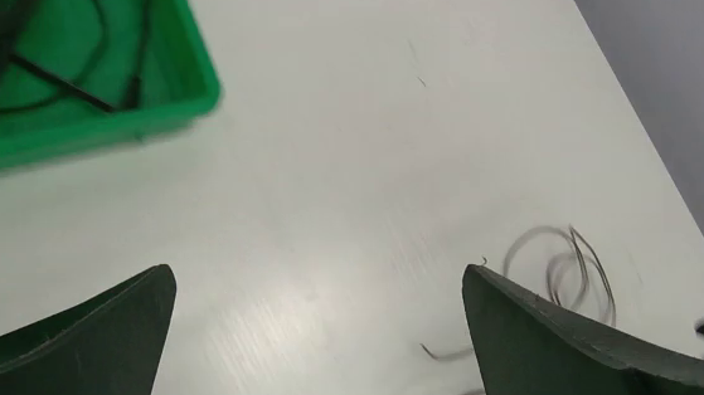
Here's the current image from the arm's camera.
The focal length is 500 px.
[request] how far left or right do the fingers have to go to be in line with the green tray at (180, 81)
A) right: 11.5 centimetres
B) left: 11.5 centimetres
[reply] B)
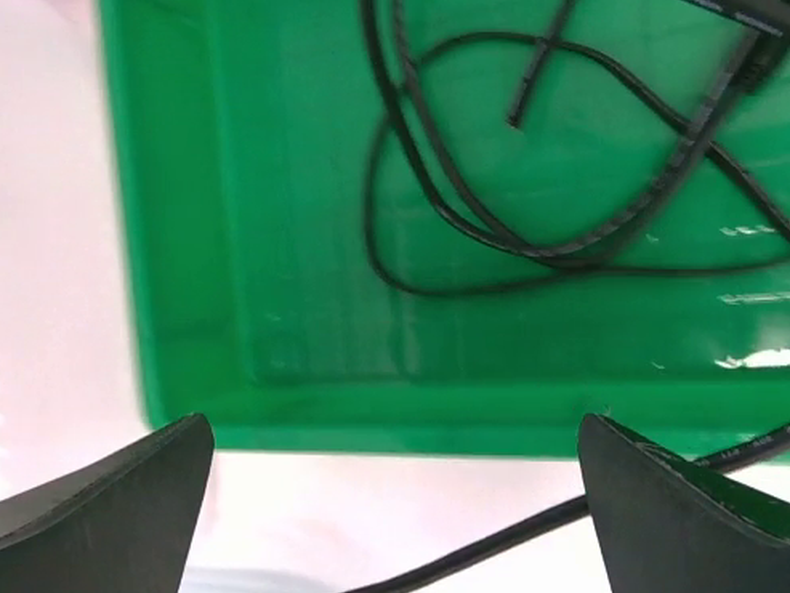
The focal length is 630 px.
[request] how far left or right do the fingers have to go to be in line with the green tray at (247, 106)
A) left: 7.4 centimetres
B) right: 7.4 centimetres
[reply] A)
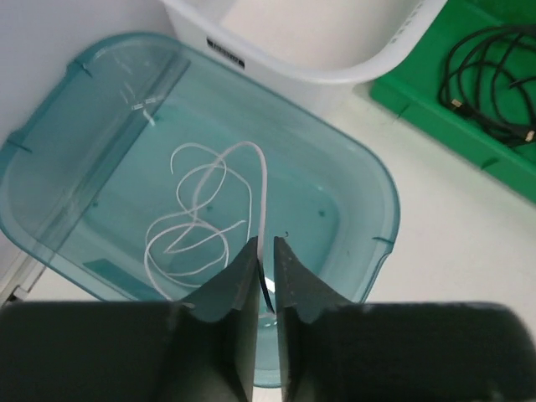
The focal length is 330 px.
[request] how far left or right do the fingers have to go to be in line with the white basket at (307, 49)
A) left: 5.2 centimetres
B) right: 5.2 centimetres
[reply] B)
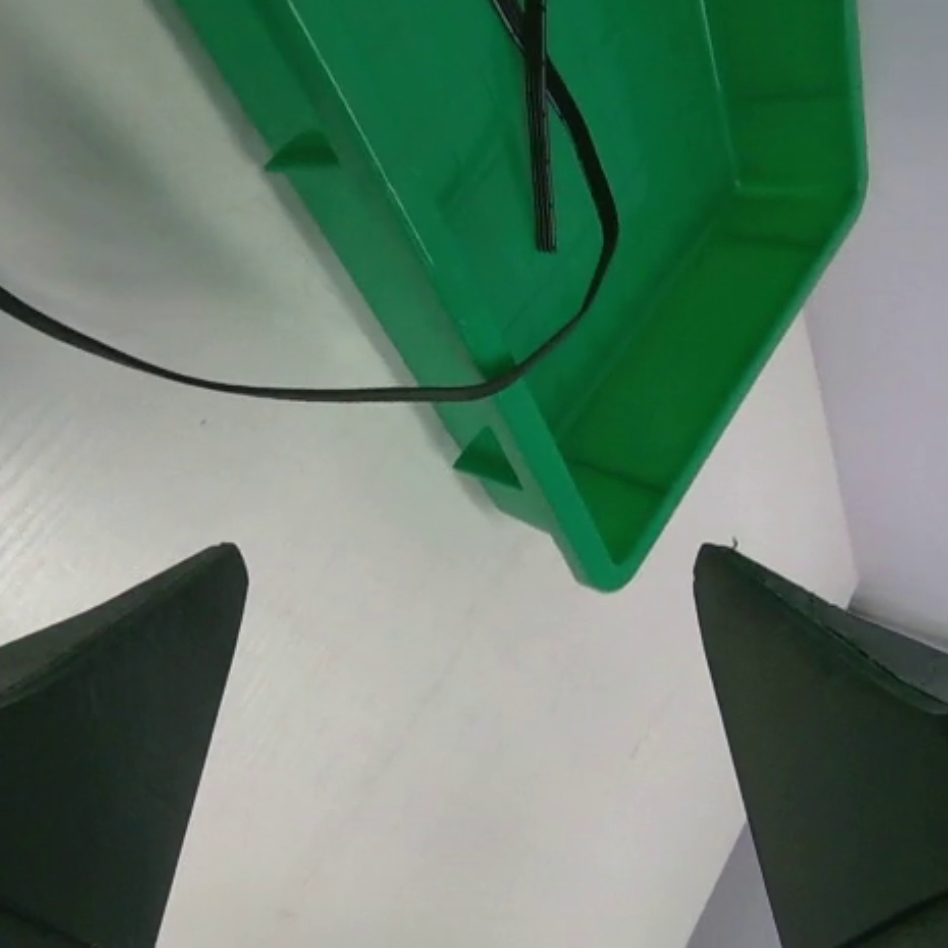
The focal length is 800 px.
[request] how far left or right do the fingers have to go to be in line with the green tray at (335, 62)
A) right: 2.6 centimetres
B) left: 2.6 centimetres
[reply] B)
